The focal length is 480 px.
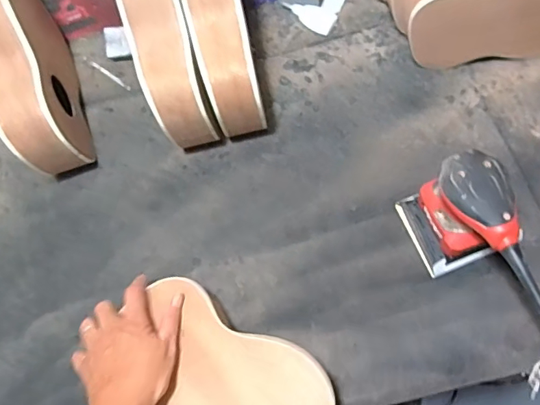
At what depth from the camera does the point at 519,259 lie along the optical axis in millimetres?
479

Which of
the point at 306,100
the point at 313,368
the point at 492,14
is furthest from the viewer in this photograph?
the point at 306,100

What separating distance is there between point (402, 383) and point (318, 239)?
0.205 m

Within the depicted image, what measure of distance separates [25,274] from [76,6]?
0.418m

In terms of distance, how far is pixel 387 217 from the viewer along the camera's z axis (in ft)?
2.086

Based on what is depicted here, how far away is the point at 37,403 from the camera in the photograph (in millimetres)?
599

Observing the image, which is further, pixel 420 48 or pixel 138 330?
pixel 420 48

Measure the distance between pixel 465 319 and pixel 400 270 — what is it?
0.319 ft

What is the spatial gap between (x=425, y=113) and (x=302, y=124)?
0.181m

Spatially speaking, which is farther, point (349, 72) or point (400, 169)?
point (349, 72)

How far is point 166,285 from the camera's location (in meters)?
0.571

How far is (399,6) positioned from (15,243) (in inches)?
24.28

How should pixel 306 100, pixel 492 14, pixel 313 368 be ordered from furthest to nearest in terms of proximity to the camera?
pixel 306 100, pixel 492 14, pixel 313 368

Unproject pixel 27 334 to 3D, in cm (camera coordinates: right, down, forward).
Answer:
(-29.9, 16.6, 63.9)

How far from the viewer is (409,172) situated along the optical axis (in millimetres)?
654

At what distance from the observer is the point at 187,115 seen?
24.40 inches

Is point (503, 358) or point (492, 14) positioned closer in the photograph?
point (503, 358)

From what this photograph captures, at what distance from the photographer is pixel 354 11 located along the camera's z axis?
2.568 feet

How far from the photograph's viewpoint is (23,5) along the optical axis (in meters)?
0.650

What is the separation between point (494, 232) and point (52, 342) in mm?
544

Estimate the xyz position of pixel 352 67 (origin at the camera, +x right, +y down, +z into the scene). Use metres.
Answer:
(0.129, -0.205, 0.733)

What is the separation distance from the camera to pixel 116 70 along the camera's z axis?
0.808m

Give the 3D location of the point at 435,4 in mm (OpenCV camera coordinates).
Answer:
(213, -253, 604)
